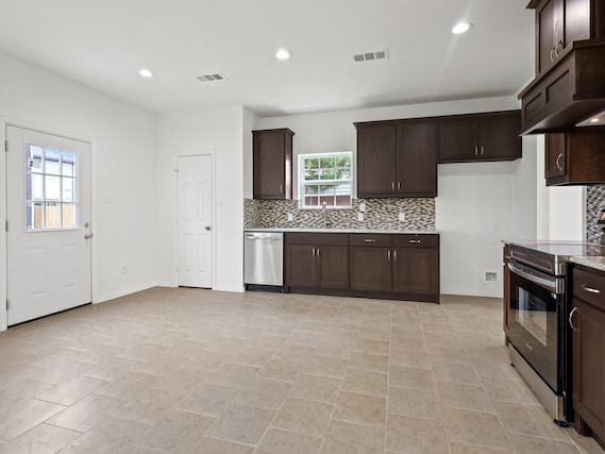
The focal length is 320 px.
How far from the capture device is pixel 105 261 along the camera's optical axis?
14.7ft

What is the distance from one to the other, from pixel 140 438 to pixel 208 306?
2497 millimetres

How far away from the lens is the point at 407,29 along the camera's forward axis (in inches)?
113

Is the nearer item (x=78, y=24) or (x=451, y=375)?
(x=451, y=375)

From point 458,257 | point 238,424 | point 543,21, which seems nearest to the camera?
point 238,424

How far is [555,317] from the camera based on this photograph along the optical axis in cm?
182

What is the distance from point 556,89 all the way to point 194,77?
359 centimetres

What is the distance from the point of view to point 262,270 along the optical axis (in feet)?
16.0

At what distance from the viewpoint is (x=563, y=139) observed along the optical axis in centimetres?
236

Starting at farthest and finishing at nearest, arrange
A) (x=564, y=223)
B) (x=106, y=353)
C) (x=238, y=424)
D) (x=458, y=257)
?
(x=458, y=257), (x=564, y=223), (x=106, y=353), (x=238, y=424)

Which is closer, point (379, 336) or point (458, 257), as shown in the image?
point (379, 336)

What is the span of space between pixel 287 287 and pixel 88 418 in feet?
10.2

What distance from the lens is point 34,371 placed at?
7.96 ft

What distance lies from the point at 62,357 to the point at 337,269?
3158 millimetres

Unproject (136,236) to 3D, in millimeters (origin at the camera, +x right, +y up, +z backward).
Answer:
(-2568, -147, -5011)

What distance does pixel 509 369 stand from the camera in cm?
243

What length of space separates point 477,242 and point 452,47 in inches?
105

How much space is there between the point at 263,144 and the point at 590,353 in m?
4.56

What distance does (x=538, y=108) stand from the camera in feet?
6.96

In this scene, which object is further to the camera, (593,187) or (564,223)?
(564,223)

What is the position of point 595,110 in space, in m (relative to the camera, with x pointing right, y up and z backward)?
(1.72, 0.69, -1.87)

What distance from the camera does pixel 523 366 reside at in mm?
2248

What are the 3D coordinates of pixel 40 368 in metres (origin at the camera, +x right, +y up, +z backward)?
(-2.00, -1.08, -2.48)
